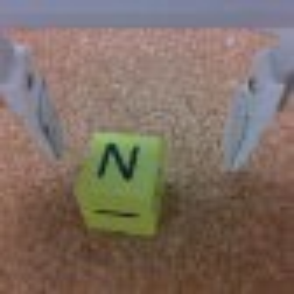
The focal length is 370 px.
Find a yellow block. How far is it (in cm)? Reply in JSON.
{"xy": [120, 187], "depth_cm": 15.9}
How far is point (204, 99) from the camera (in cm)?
24.1
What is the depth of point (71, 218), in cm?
18.8
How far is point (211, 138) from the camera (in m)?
0.219
